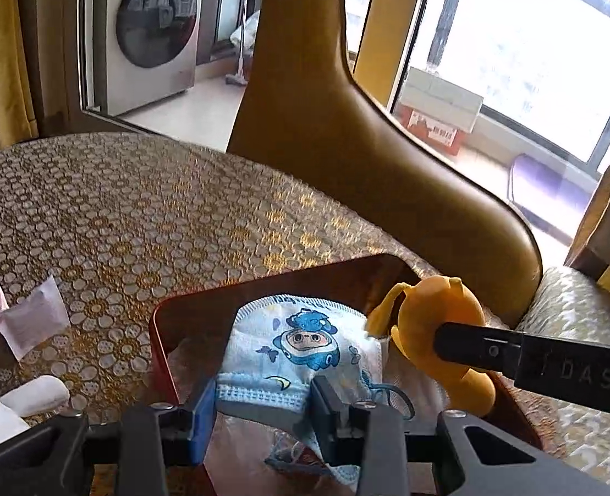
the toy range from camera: 18cm.
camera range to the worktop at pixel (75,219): 33cm.
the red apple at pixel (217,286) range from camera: Red apple not found.
